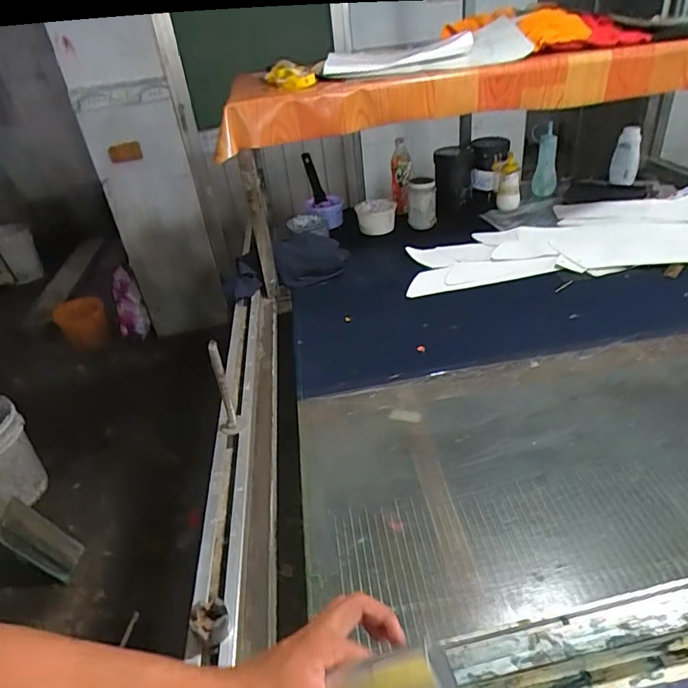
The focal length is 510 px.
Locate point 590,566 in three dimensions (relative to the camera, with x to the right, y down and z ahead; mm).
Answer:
(272, 244, 556)

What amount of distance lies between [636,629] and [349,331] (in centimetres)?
71.2

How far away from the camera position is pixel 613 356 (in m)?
0.87

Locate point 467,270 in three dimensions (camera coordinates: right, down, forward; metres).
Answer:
(0.293, -0.174, 1.195)

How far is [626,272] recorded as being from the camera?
3.611ft

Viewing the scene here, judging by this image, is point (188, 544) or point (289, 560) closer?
point (289, 560)

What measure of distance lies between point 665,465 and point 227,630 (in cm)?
57.2

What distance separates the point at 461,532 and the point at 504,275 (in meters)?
0.72

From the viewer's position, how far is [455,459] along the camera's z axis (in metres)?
0.70

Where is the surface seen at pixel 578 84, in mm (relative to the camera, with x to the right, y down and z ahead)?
(478, -530, 1033)

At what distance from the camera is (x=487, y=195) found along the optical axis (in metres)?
1.54

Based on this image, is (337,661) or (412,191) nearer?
(337,661)

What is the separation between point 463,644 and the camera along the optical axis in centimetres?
45.5

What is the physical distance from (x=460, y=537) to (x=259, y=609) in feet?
0.81

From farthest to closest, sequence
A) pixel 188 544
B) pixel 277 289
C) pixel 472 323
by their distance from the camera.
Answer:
pixel 188 544, pixel 277 289, pixel 472 323

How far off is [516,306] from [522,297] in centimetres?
5.0

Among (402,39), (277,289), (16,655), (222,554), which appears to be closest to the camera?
(16,655)

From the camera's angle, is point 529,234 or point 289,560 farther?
point 289,560

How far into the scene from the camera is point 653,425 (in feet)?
2.36

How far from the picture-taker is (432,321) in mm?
1021

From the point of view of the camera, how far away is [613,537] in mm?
584

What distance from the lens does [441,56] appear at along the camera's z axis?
46.88 inches

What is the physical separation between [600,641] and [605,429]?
354 millimetres
